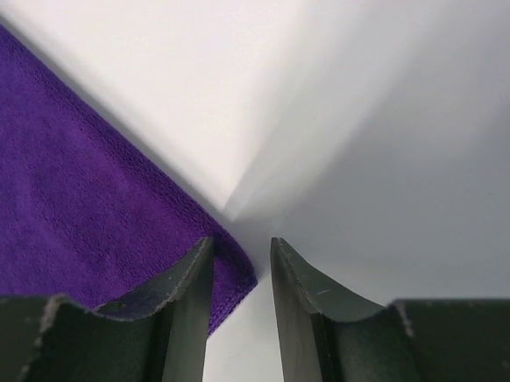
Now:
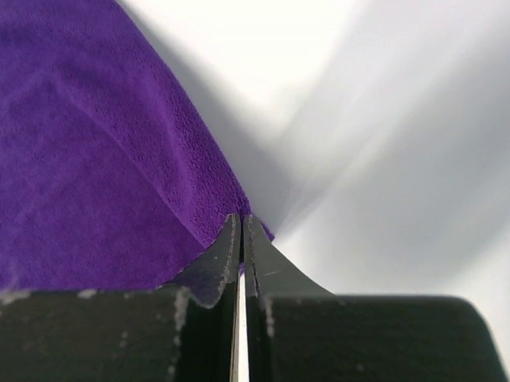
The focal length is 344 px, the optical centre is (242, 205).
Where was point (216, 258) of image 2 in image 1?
on the gripper
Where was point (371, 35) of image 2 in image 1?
[318, 108]
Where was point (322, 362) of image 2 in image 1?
on the gripper
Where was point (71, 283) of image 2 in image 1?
hidden
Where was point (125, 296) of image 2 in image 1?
on the gripper
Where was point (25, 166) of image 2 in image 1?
out of view
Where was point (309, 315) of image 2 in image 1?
on the gripper
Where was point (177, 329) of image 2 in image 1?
on the gripper
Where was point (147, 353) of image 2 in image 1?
on the gripper
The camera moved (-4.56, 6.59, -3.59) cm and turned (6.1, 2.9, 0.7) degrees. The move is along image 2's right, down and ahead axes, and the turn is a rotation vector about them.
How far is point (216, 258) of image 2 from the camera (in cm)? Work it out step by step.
Match in image 1: it moves with the camera, so can't triangulate
Depth ≈ 10.6 cm
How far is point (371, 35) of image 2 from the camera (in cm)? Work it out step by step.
Match in image 1: (318, 108)
Lens distortion: small
Without the rotation = (318, 108) rotated by (-6.1, -2.9, -0.7) degrees = (297, 146)
Disparity in y = 146 − 35 = 111 px
Pixels from centre = 146 − 205 = -59 px
Depth = (focal length × move down − pixels from centre × move ahead) / disparity = (344 × 6.59 − (-59) × (-3.59)) / 111 = (2266.96 − 211.81) / 111 = 2055.15 / 111 = 18.5 cm
